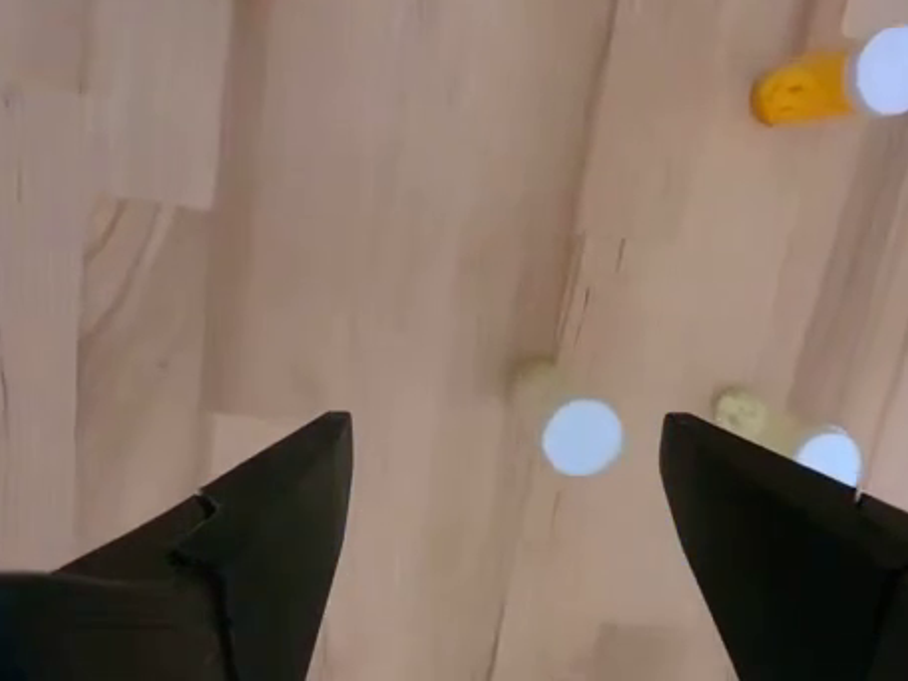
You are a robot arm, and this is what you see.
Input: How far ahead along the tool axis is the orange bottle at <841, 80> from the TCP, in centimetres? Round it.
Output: Something like 13 cm.
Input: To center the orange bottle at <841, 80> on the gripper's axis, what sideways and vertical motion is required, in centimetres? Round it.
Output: It's 11 cm to the right and 6 cm up in the gripper's frame.
